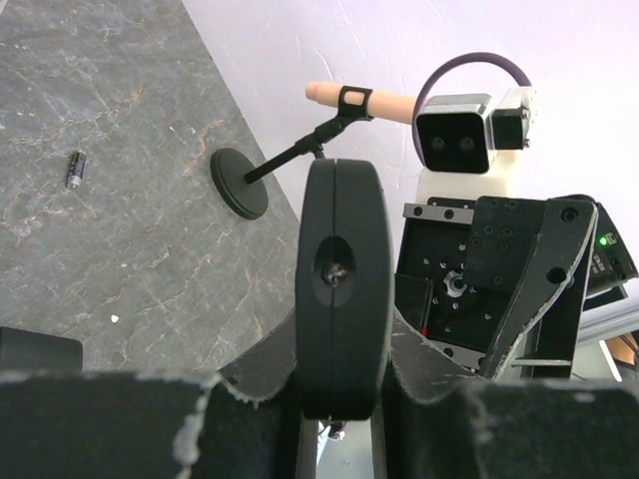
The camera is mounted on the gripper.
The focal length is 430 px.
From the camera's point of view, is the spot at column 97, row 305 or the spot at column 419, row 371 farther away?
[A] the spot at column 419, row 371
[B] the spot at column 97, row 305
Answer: B
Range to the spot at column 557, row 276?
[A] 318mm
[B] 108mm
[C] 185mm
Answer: C
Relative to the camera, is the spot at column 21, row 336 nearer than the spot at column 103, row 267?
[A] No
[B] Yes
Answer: B
